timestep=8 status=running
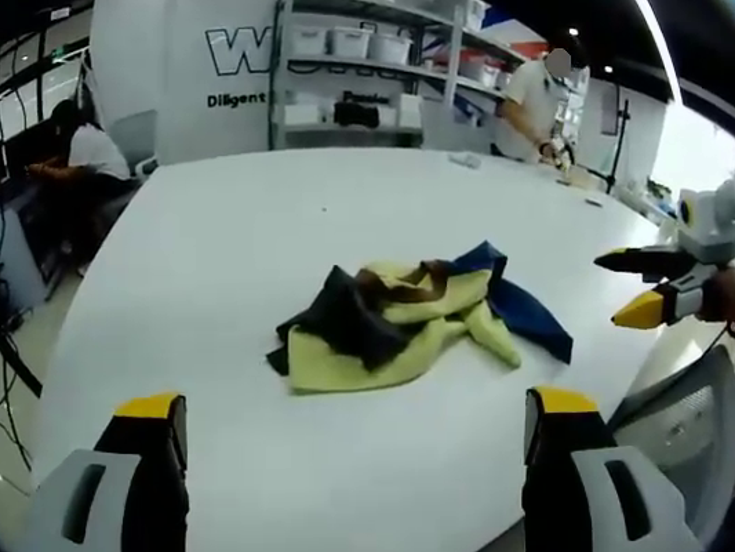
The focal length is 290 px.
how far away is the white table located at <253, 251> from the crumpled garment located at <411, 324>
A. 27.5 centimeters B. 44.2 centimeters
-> A
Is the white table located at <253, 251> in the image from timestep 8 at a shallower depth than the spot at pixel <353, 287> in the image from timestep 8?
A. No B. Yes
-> A
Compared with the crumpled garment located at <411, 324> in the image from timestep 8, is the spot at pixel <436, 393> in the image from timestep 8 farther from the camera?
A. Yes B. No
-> B
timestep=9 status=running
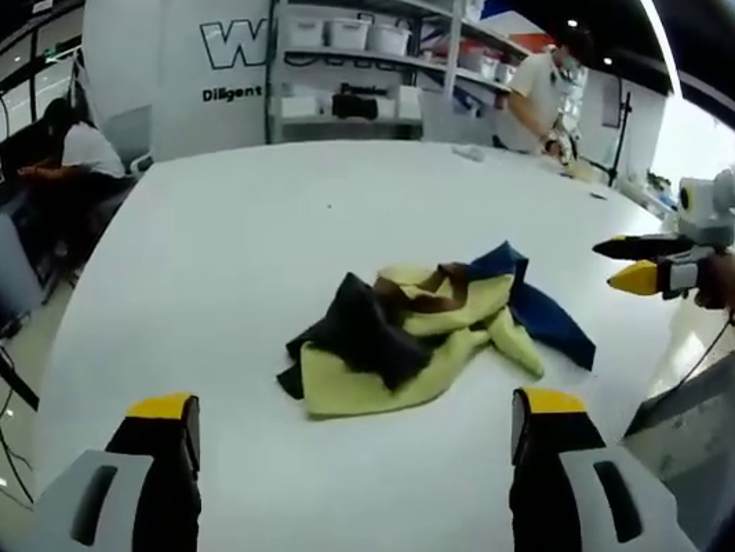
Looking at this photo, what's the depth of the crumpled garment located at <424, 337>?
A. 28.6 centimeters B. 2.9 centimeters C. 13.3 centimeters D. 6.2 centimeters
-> A
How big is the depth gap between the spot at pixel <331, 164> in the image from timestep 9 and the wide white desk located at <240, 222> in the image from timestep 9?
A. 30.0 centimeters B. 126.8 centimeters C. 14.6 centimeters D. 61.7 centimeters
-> A
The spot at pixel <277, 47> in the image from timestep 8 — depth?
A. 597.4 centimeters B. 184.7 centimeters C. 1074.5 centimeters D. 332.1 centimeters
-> B
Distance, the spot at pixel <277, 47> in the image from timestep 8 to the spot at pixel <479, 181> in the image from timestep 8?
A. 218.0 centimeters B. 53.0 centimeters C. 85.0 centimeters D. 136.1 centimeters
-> A
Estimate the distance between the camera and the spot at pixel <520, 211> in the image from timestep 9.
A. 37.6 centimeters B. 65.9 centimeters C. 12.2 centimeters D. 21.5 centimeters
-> B
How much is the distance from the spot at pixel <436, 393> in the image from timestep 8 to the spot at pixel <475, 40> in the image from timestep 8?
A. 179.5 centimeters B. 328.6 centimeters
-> B
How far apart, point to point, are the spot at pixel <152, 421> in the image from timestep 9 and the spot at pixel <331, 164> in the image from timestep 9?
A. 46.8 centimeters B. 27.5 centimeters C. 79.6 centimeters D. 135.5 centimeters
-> C
